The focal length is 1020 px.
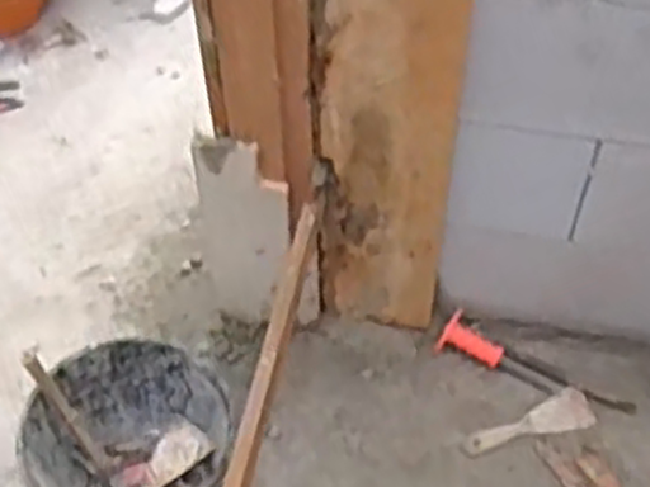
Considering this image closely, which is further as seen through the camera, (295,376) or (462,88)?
(295,376)

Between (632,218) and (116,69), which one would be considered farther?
(116,69)

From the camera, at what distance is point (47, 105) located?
193.9 cm

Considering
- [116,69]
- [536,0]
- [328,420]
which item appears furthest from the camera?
[116,69]

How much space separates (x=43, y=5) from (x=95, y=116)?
0.311 metres

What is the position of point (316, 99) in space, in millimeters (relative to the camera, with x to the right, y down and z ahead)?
(-11, -172, 1260)

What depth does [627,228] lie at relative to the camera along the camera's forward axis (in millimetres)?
1407

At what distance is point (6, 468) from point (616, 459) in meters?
0.892

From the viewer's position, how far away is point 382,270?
1555mm

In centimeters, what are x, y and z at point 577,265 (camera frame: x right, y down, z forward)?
(36.0, 3.4, 147.6)

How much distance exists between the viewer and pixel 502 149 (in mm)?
1329

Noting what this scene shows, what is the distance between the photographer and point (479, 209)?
4.696 feet

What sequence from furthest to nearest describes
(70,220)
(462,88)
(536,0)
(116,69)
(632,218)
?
(116,69), (70,220), (632,218), (462,88), (536,0)

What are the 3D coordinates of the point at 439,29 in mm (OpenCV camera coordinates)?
(127, -235, 1173)

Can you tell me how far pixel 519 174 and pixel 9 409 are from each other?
824mm

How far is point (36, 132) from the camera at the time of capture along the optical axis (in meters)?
1.898

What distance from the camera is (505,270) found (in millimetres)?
1502

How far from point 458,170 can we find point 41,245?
760 mm

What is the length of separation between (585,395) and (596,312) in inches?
4.93

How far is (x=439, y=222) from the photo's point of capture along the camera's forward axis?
1.424m

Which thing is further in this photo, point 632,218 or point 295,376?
point 295,376

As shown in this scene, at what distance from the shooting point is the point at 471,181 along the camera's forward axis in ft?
4.550

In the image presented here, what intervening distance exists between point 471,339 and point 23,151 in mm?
895
